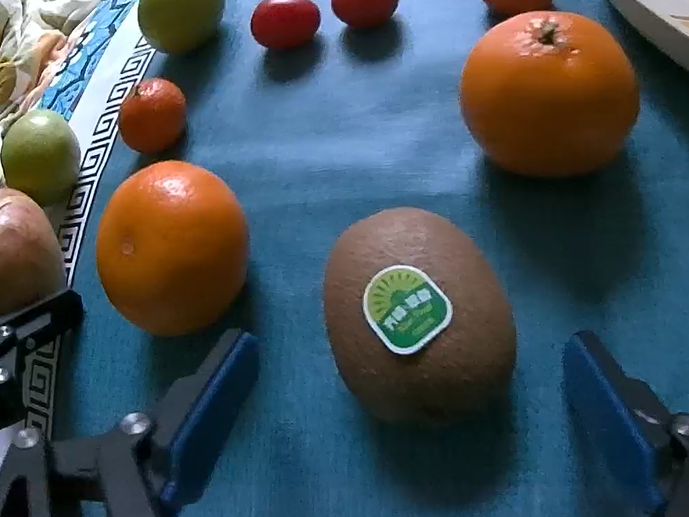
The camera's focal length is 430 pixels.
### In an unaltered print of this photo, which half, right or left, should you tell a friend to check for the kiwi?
Right.

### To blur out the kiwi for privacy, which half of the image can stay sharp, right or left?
Left.

